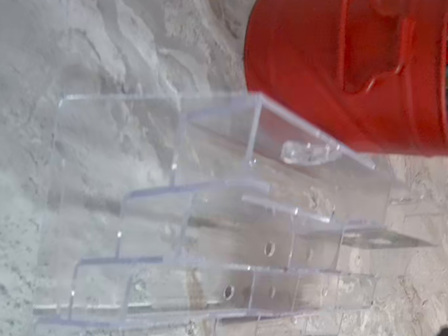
> Looking at this photo, what's the depth of the point at x=116, y=286?
21.4 cm
> Looking at this photo, what's the depth of the point at x=95, y=106?
20.8 cm
> Looking at this photo, what's the depth of the point at x=62, y=165?
19.9 cm
> Looking at this photo, what's the depth of the point at x=414, y=84?
19.7 cm
> Looking at this photo, what's the depth of the point at x=9, y=228?
18.5 cm
> Looking at this photo, what's the depth of the point at x=48, y=25?
19.6 cm
